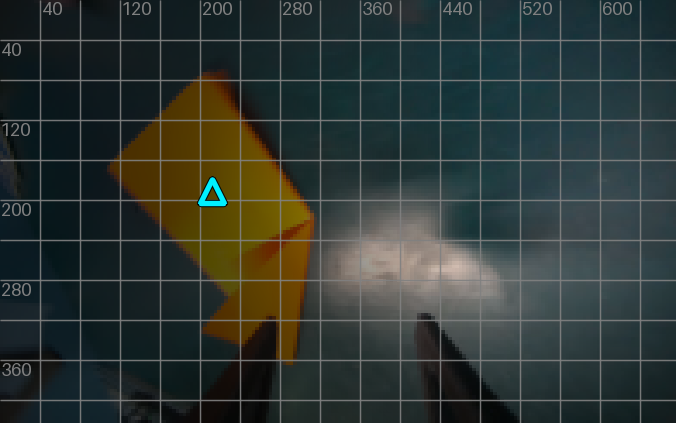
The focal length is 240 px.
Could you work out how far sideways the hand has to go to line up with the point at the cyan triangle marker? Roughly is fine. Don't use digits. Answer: Three inches to the left
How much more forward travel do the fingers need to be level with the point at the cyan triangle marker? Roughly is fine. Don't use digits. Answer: Three inches
